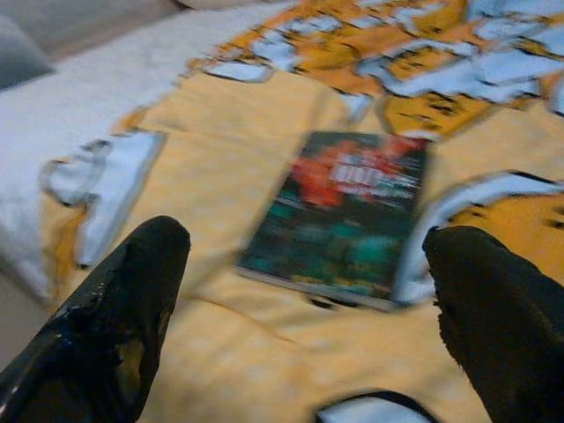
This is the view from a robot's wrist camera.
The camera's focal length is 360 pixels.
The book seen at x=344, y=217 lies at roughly 33 cm from the camera.
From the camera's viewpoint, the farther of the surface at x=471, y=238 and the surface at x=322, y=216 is the surface at x=322, y=216.
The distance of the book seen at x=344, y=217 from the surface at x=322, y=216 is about 2 cm.
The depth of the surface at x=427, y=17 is 71 cm.
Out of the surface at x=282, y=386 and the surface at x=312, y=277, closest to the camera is the surface at x=282, y=386.
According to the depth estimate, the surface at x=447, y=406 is 20 cm from the camera.
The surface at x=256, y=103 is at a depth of 47 cm.
